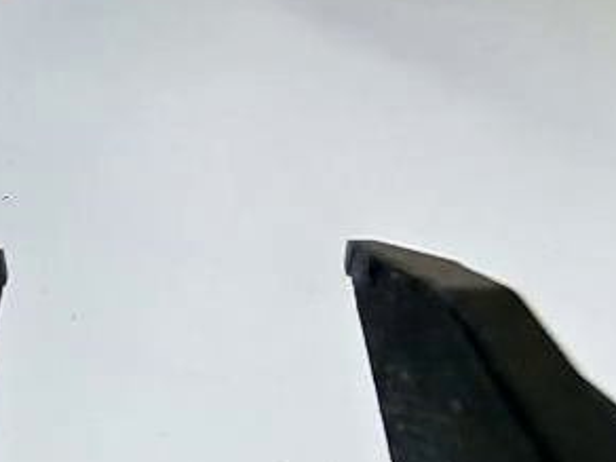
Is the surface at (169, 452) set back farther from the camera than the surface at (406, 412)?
Yes.
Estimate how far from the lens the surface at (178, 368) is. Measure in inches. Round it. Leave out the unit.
10
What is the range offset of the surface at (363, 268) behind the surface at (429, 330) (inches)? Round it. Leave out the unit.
1
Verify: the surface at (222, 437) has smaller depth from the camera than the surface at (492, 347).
No.
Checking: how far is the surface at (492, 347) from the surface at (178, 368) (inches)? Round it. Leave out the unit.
8
